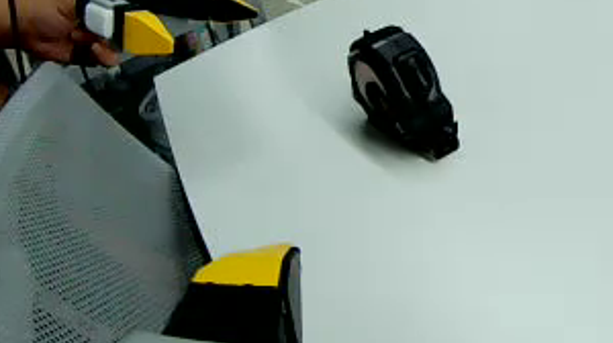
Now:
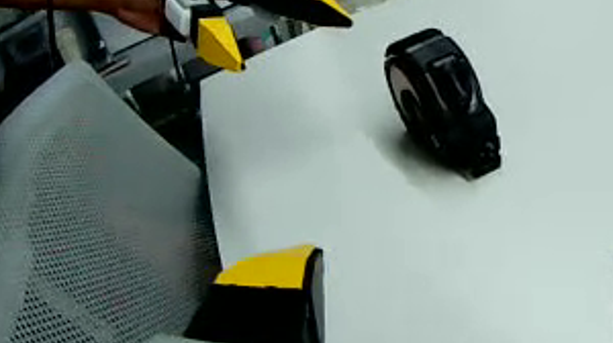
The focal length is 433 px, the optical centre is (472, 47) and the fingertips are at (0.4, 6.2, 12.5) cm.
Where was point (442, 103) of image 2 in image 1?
[406, 93]
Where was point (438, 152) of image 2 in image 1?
[402, 137]
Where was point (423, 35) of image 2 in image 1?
[385, 32]
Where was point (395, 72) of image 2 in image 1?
[360, 66]
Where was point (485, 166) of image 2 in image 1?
[445, 148]
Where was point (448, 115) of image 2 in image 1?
[412, 104]
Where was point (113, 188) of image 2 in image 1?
[92, 189]
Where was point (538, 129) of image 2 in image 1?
[494, 119]
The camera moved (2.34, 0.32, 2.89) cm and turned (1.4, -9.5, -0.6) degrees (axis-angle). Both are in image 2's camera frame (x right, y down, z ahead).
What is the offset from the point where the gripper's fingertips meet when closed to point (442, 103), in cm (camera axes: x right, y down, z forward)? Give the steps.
Same point in image 1: (406, 93)
Lens distortion: small
Corrected for the turn = (406, 93) rotated by (-1.4, 9.5, 0.6) degrees = (478, 103)
Parallax in x = 478 − 442 = 36 px
Pixels from centre = 478 − 472 = 6 px
Depth = (focal length × move right − pixels from centre × move ahead) / parallax = (433 × 2.34 − 6 × 2.89) / 36 = (1013.22 − 17.34) / 36 = 995.88 / 36 = 27.7 cm
Right of the camera = (x − centre x) × depth / focal length = (442 − 472) × 27.7 / 433 = -1.9 cm
Down from the camera = (y − centre y) × depth / focal length = (103 − 47) × 27.7 / 433 = 3.6 cm
From the fingertips = (right, down, depth) − fingertips = (-1.9, 3.6, 27.7) − (0.4, 6.2, 12.5) = (-2.3, -2.6, 15.2) cm
Would the fingertips close on that exact spot? no
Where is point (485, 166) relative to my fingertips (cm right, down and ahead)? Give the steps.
Same point in image 1: (445, 148)
Lens distortion: small
Corrected for the turn = (445, 148) rotated by (-1.4, 9.5, 0.6) degrees = (516, 160)
Parallax in x = 516 − 485 = 31 px
Pixels from centre = 516 − 472 = 44 px
Depth = (focal length × move right − pixels from centre × move ahead) / parallax = (433 × 2.34 − 44 × 2.89) / 31 = (1013.22 − 127.16) / 31 = 886.06 / 31 = 28.6 cm
Right of the camera ≈ 0.8 cm
Down from the camera ≈ 8.1 cm
From the fingertips = (right, down, depth) − fingertips = (0.8, 8.1, 28.6) − (0.4, 6.2, 12.5) = (0.4, 1.9, 16.1) cm
Would the fingertips close on that exact spot? no
